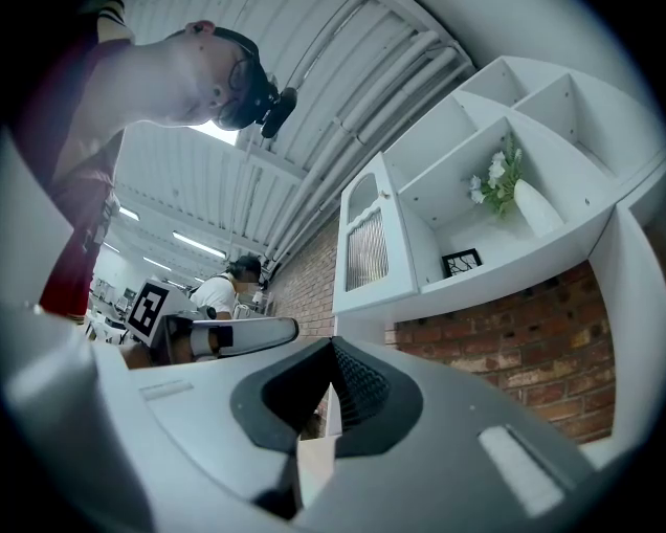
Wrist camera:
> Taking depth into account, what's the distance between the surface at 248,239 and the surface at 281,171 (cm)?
The distance is about 184.3 cm.
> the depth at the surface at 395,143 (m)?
Roughly 0.547 m from the viewpoint.
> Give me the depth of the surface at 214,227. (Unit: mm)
About 2585 mm from the camera.
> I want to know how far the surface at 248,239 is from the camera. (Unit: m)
Depth: 2.871 m.
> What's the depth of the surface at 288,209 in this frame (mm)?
Estimated at 1732 mm.
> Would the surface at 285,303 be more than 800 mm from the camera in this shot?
yes
